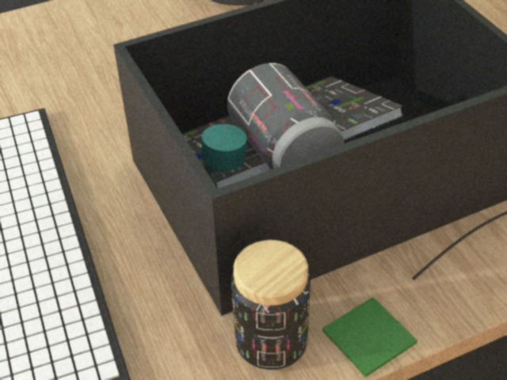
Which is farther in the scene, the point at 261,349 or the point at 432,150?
the point at 432,150

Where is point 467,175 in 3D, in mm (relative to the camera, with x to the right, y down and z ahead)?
(226, -15, 875)

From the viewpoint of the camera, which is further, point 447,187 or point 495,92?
point 447,187

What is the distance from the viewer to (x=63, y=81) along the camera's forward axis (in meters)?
1.120

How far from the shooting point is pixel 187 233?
856 mm

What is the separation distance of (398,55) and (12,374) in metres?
0.623

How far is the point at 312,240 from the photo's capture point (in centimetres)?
82.4

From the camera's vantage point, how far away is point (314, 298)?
852mm

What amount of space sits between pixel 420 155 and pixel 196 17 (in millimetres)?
527

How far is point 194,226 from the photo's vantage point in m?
0.815

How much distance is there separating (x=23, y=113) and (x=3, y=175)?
0.381 feet

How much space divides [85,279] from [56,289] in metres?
0.030

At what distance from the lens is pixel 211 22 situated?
35.91 inches

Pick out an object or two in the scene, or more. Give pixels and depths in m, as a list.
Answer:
- cylinder (223, 147): 0.809 m

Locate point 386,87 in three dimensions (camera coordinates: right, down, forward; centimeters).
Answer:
(17.6, -13.5, 109.0)

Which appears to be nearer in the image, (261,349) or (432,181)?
(261,349)

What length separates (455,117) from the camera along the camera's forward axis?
2.624 feet

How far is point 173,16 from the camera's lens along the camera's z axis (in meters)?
1.225
